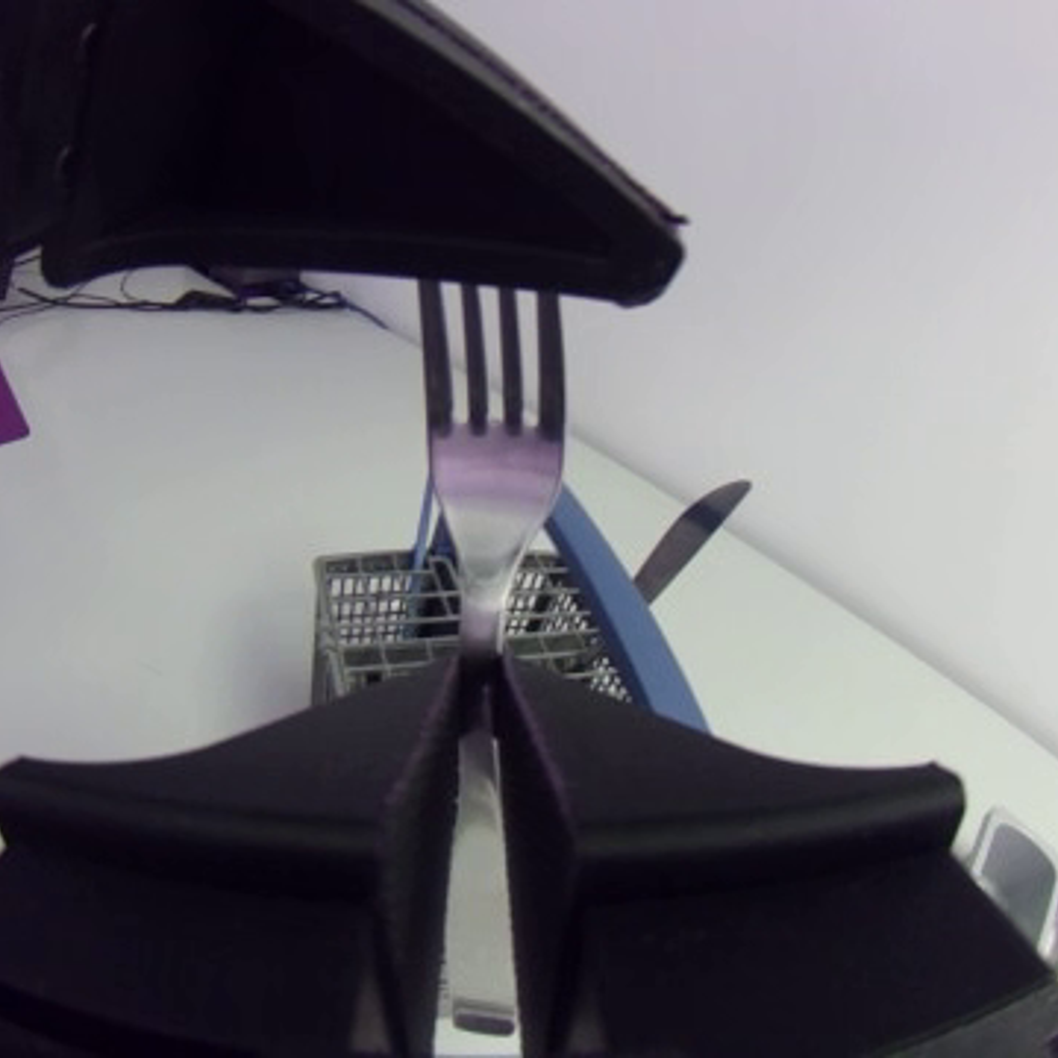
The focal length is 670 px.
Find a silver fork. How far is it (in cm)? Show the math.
Location: (498, 456)
Edge pixels: (433, 472), (562, 464)
Span in the image = √((562 - 433)² + (472 - 464)²) = 129 px
Actual span ≈ 2.0 cm
Depth = focal length · actual span / span in the image = 670 · 2.0 / 129 = 10.4 cm
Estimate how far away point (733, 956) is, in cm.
3.4
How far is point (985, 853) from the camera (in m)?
0.308
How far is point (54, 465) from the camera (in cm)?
53.4
